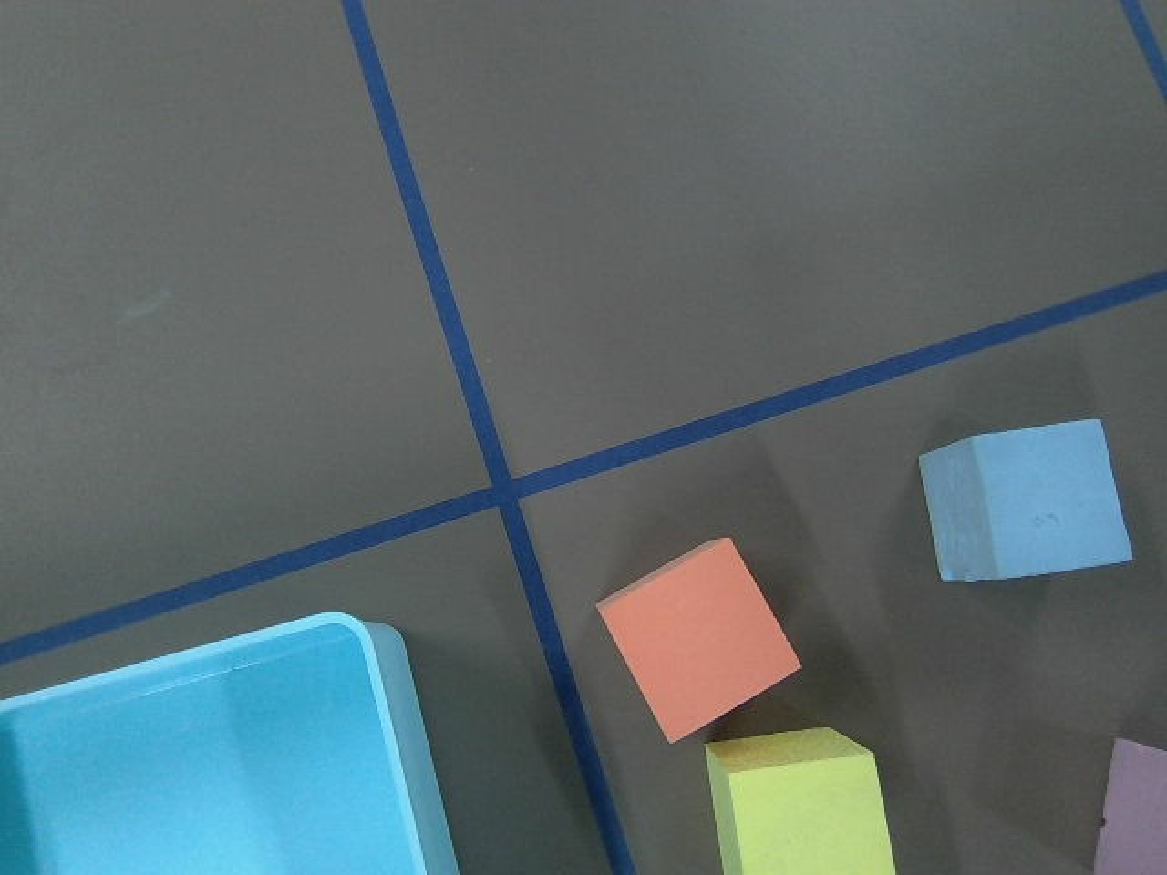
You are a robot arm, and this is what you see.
the orange cube at (x=699, y=638) est. width: 6.2cm.
lens-to-orange cube at (x=699, y=638) distance: 34.4cm.
camera depth of the yellow cube at (x=797, y=802): 33.2cm.
